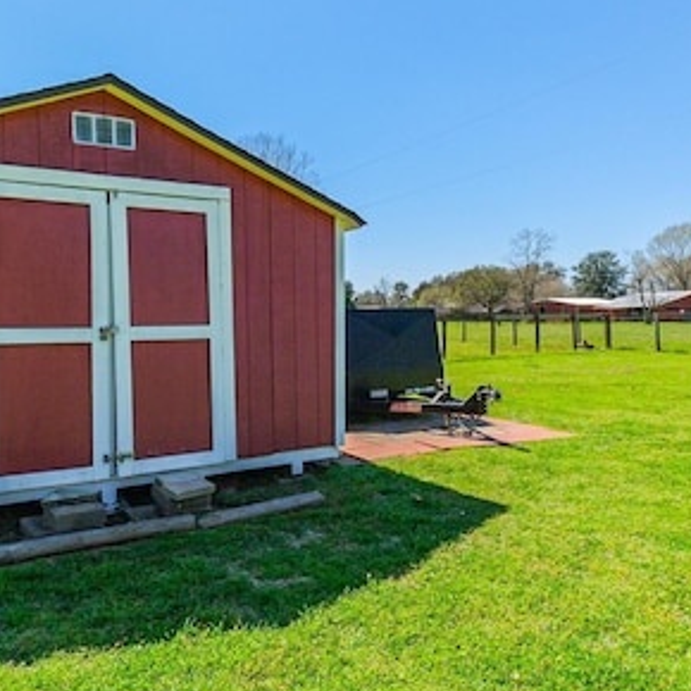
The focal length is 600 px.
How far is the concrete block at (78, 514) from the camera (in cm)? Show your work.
Endpoints: (41, 518), (107, 514)
Actual span ≈ 38.5 cm
Apparent span = √((107 - 41)² + (518 - 514)²) = 66 px
Distance = focal length · actual span / apparent span = 600 · 38.5 / 66 = 350.0 cm
